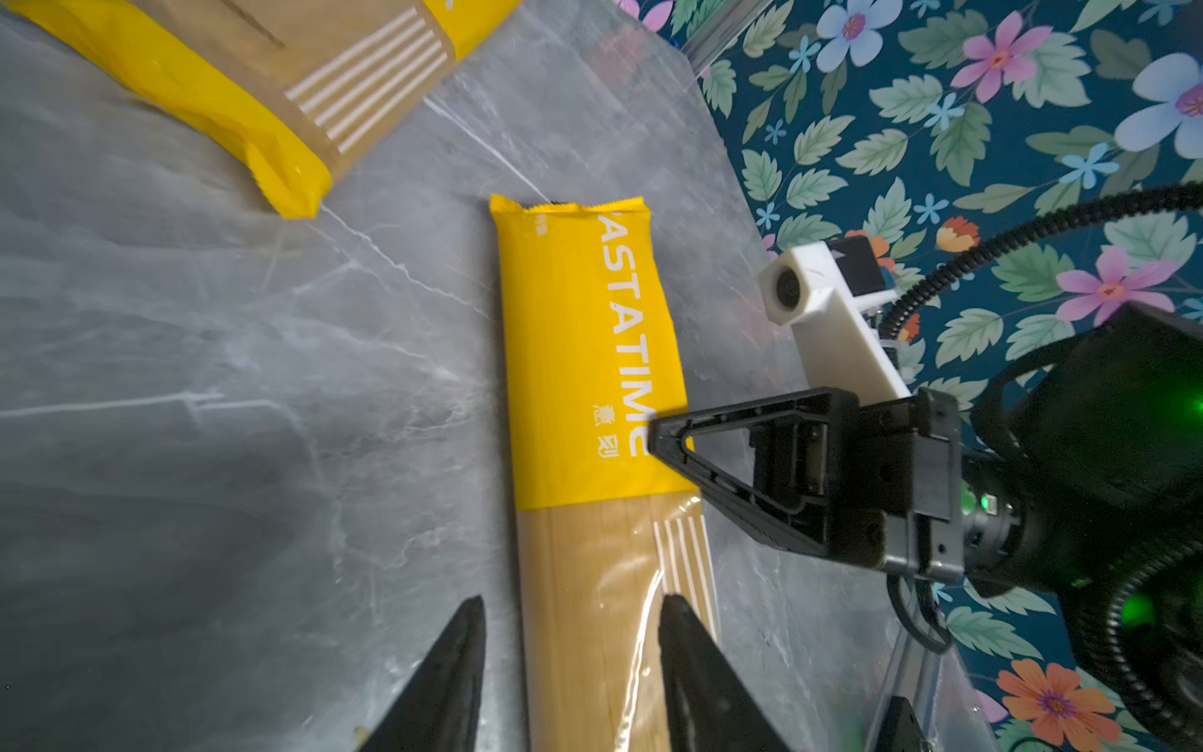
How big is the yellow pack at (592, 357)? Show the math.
True size ≈ 13.4 cm
Edges: (580, 206), (605, 499)
Apparent size = sqrt((605 - 580)^2 + (499 - 206)^2) = 294 px
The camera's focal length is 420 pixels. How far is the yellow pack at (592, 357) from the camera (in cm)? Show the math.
Distance = focal length * true size / apparent size = 420 * 13.4 / 294 = 19.1 cm
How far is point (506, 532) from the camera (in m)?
0.189
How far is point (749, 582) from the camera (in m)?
0.292
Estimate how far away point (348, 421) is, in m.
0.162
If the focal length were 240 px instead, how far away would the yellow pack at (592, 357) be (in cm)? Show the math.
Distance = focal length * true size / apparent size = 240 * 13.4 / 294 = 10.9 cm
